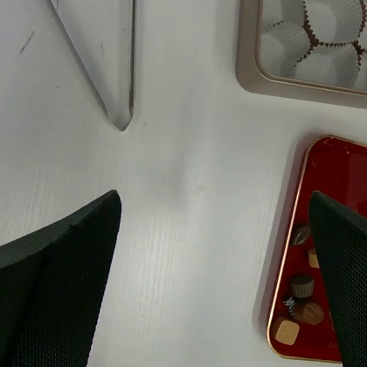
> need width of the chocolate at (302,284)
25mm
> Farther one, the square golden tin at (251,26) or the red tray at (348,175)?
The red tray
> Measure the square golden tin at (251,26) to the chocolate at (302,284), straight line.
265mm
